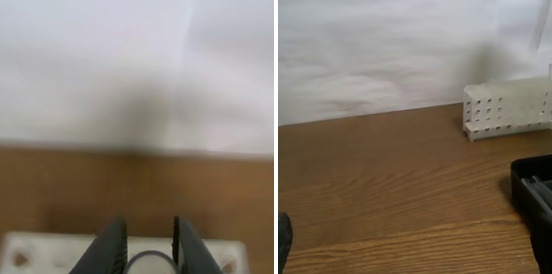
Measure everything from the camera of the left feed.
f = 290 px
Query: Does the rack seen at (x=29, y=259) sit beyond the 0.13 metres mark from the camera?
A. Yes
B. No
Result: A
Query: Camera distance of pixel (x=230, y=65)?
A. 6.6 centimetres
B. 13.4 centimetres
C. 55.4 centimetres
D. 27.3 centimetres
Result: D
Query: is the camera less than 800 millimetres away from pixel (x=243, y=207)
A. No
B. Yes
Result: B
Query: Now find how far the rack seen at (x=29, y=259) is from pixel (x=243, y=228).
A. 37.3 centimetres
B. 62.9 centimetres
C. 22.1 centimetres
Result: C
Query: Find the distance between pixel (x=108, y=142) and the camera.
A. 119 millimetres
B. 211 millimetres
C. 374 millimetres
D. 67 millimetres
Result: C
